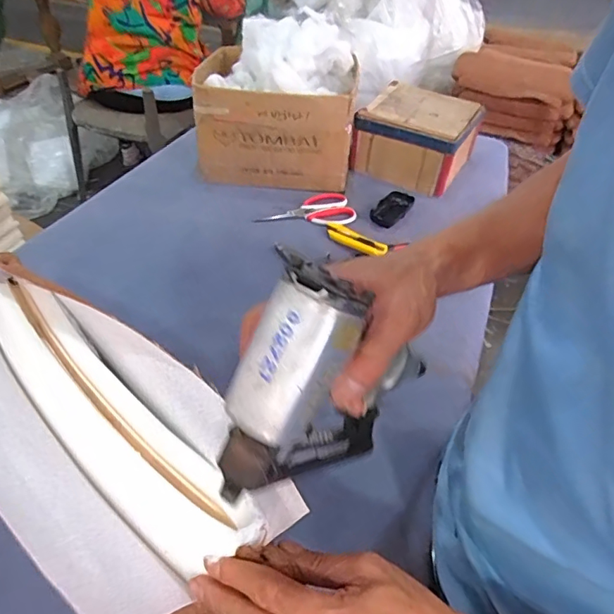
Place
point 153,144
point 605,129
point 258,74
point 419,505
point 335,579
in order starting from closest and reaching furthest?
point 605,129
point 335,579
point 419,505
point 258,74
point 153,144

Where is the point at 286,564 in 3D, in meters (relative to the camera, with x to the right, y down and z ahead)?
(-0.013, 0.165, 0.319)

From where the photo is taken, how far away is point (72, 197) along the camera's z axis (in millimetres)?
2439

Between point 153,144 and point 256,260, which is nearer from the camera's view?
point 256,260

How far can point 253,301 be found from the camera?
792mm

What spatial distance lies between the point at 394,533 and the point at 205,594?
27.2 cm

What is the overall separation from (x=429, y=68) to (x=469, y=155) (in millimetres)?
1069

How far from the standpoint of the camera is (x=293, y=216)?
3.108 ft

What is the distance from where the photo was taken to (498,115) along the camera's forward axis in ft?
6.227

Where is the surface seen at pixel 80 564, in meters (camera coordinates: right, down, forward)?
(-0.140, 0.159, 0.308)

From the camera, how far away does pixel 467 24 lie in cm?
215.3

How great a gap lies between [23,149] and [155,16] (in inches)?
44.20

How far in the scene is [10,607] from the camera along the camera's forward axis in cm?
44.6

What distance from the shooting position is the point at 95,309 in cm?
40.5

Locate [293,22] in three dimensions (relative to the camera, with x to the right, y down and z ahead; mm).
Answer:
(-26, -534, 936)

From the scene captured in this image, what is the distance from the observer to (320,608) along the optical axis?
0.281 meters

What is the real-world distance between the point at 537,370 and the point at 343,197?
0.721 metres

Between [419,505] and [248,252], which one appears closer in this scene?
[419,505]

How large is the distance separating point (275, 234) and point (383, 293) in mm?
642

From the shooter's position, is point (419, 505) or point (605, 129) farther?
point (419, 505)

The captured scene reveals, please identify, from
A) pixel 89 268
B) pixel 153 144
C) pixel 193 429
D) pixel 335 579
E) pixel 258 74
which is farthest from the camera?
pixel 153 144

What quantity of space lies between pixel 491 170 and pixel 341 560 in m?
1.033

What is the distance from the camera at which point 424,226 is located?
98.0cm
